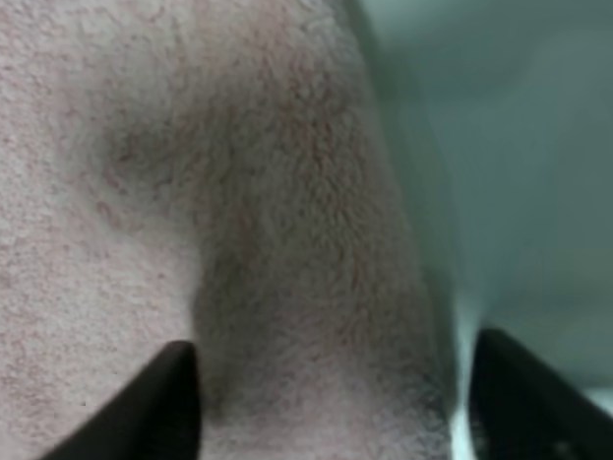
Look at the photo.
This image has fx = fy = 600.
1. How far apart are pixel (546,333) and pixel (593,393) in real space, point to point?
1.3 cm
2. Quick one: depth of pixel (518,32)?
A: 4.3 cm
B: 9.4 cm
B
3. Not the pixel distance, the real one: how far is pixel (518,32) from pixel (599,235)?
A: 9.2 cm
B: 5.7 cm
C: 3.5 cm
C
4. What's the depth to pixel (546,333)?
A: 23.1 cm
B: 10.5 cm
B
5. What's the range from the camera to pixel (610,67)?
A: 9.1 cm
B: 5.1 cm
A
